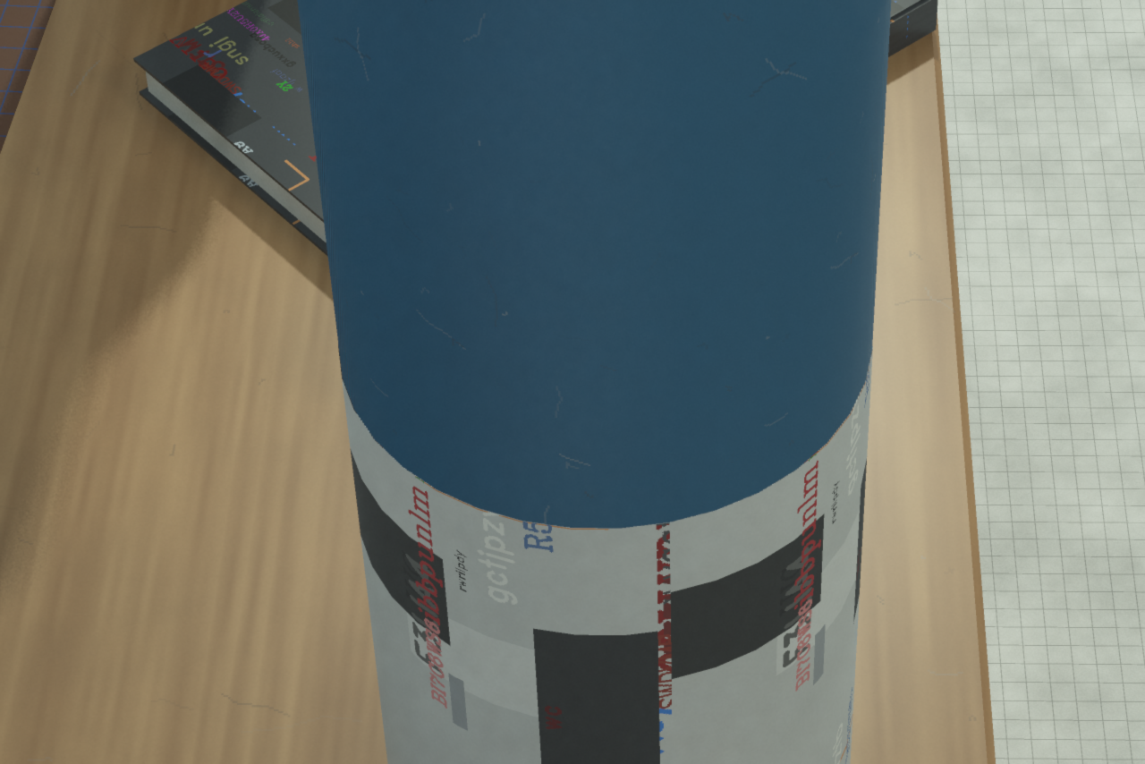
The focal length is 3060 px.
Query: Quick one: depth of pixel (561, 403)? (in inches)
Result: 17.9 in.
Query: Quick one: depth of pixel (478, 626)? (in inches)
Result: 19.6 in.
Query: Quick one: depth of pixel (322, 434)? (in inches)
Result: 27.8 in.
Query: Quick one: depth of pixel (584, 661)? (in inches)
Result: 19.5 in.
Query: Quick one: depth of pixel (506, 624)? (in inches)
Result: 19.5 in.
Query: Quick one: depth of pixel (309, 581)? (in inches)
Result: 26.5 in.
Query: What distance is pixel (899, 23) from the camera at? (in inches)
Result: 31.1 in.
